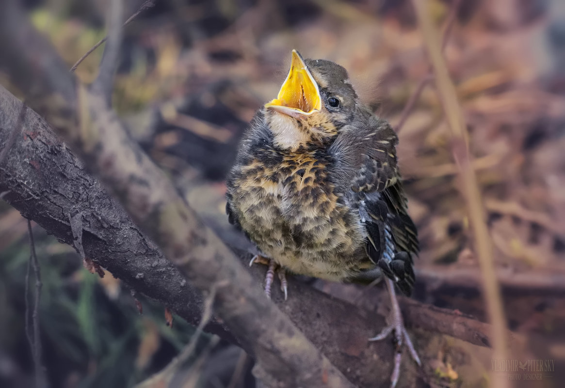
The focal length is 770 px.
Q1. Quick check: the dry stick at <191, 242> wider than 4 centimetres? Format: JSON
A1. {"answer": false}

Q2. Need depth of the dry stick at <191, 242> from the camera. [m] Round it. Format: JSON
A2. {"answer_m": 0.33}

